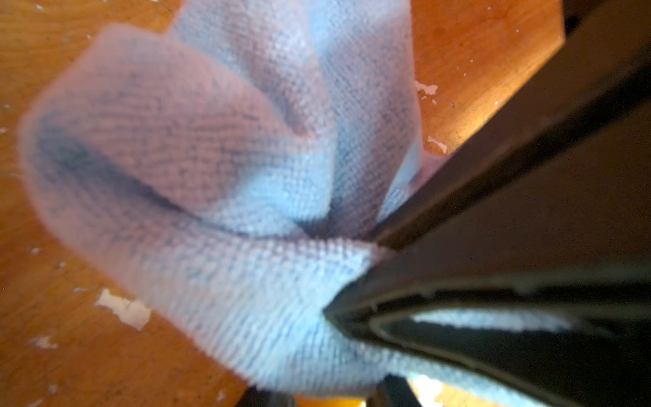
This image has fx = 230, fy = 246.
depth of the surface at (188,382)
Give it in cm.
Around 8.7 centimeters
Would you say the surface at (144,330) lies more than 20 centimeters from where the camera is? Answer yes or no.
No
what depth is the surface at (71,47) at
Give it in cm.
Around 9.4 centimeters
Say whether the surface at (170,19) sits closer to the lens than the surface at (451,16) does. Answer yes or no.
Yes
